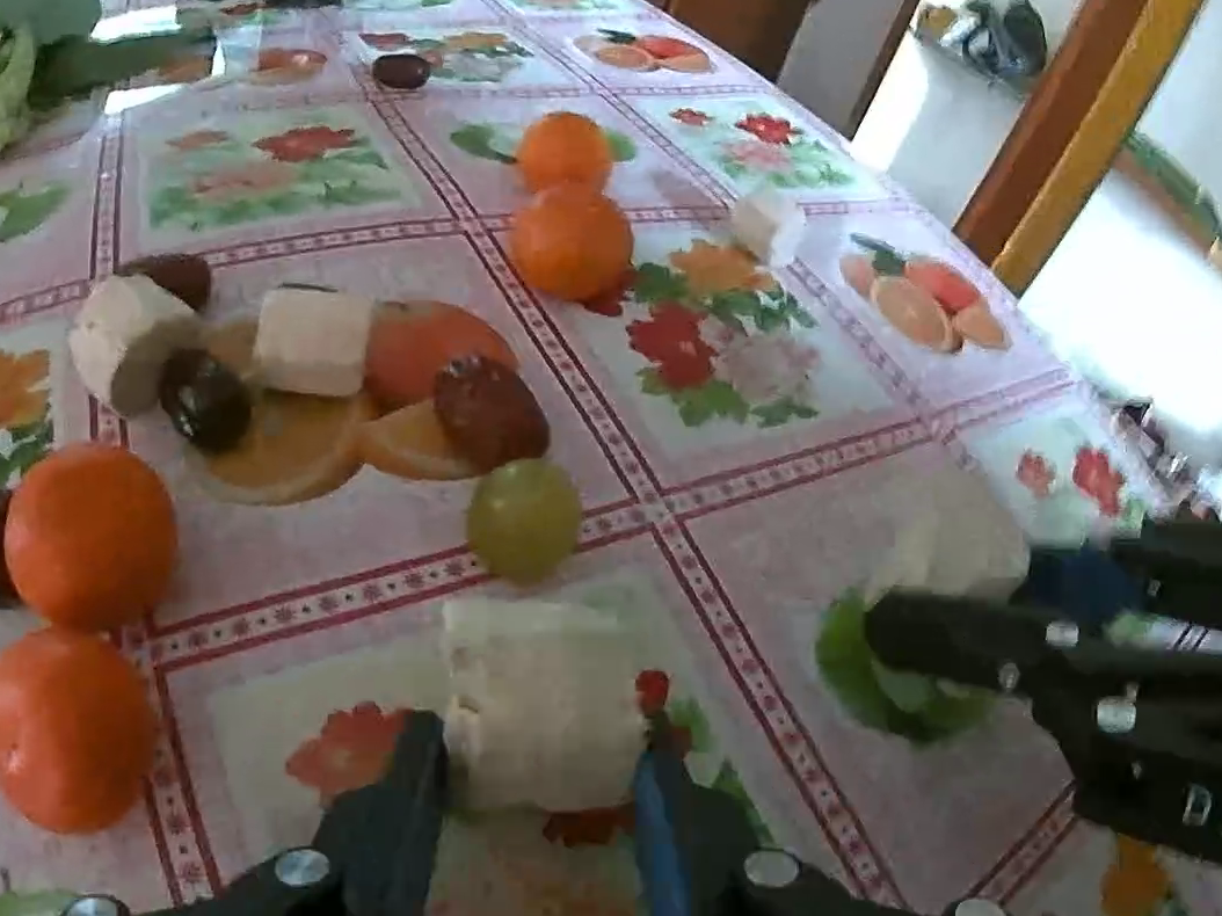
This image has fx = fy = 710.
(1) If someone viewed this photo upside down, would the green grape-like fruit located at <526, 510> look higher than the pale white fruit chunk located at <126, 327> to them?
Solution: Yes.
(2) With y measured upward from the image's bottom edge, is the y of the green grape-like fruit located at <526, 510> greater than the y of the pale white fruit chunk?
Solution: No.
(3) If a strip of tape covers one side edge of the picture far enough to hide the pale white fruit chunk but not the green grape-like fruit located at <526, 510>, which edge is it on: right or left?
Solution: Left.
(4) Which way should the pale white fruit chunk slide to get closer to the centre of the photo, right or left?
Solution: Right.
